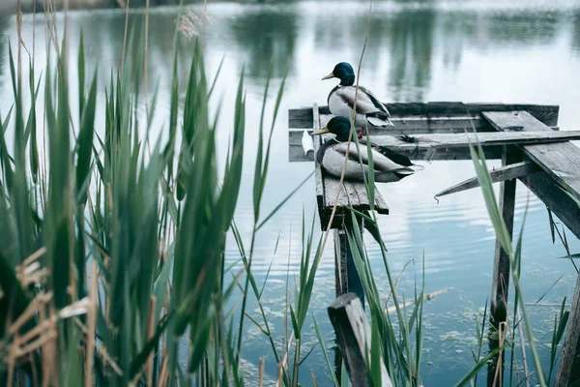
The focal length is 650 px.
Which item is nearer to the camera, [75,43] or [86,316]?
[86,316]

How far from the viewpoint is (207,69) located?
1002cm

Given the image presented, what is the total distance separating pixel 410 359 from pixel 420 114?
10.1 ft

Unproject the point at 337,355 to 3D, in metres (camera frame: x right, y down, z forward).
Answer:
(0.34, 1.14, 4.62)

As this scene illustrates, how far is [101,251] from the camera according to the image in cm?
130

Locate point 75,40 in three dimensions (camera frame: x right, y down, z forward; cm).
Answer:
(-502, -359, 1531)

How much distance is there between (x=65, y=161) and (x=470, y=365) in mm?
3872

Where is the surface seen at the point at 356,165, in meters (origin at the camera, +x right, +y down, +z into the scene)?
(0.26, -0.11, 2.61)

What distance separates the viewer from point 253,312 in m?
4.93

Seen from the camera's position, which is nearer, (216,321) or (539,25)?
(216,321)

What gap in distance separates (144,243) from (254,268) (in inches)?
189

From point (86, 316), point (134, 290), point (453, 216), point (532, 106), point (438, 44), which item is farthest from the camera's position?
point (438, 44)

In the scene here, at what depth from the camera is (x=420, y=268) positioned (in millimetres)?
5492

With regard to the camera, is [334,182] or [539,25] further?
[539,25]

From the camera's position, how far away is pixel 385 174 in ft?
8.96

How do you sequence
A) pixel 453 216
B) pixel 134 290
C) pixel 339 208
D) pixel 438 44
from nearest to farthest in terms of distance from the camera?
pixel 134 290
pixel 339 208
pixel 453 216
pixel 438 44

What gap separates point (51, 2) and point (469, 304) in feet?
13.4

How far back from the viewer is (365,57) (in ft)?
41.8

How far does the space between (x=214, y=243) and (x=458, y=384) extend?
0.67 meters

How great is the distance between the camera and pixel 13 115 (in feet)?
21.4

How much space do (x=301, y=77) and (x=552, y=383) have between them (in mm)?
7923

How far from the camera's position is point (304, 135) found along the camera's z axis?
12.0 feet

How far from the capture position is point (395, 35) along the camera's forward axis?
14.9 m
